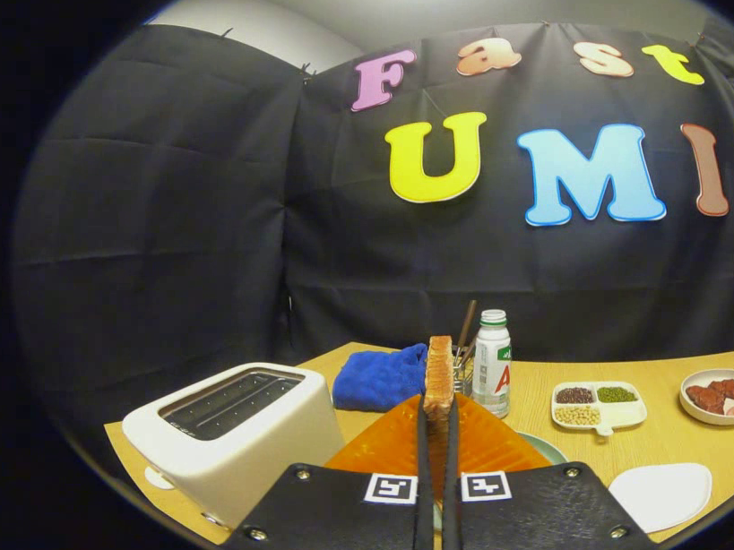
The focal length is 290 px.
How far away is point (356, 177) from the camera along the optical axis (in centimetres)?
92.9

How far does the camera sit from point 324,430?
252 mm

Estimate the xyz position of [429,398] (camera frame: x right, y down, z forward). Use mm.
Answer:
(26, 66, 123)

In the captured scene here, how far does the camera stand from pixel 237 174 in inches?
37.42

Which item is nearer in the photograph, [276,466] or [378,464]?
[378,464]

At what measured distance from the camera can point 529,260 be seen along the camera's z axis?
0.624m

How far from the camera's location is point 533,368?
1.766 ft

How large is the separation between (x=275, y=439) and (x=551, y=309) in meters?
0.656

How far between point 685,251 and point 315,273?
1.131 meters

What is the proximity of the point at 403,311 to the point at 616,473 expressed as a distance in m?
0.716

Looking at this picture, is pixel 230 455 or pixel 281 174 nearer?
pixel 230 455

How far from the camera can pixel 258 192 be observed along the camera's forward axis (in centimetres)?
103.3

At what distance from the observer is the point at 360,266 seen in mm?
929

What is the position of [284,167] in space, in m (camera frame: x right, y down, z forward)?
(-0.365, -0.500, 1.112)

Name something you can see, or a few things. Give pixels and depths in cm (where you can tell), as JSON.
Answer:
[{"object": "white toaster", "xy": [238, 434], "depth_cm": 16.5}, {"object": "desk", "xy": [665, 440]}]

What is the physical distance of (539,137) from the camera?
1.911 feet

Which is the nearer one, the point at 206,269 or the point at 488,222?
the point at 488,222

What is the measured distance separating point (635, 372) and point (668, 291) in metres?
0.251
